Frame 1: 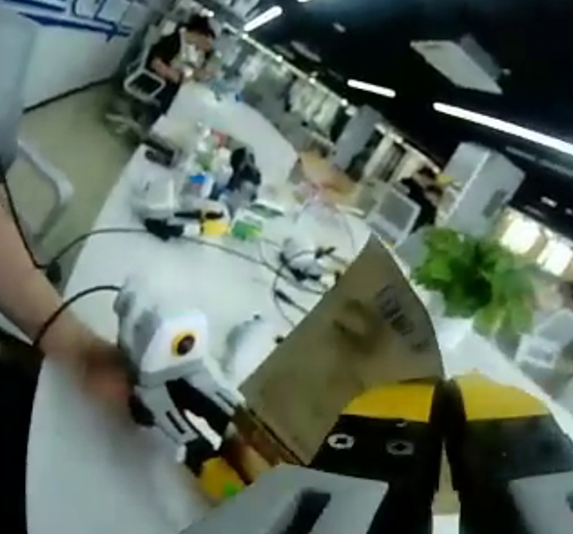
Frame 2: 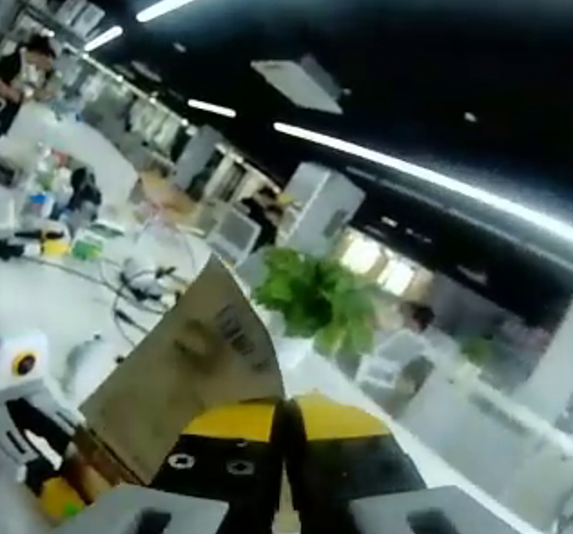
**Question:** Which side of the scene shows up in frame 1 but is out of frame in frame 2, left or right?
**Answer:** left

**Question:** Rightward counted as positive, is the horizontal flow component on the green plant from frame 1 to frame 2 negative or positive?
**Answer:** negative

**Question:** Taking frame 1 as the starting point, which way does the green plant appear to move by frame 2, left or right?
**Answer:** left

